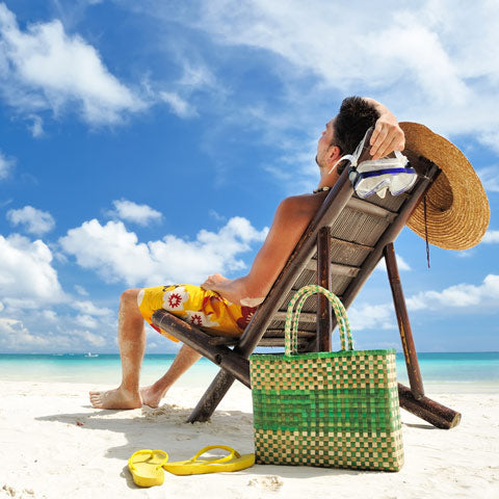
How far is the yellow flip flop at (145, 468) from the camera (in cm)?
210.7
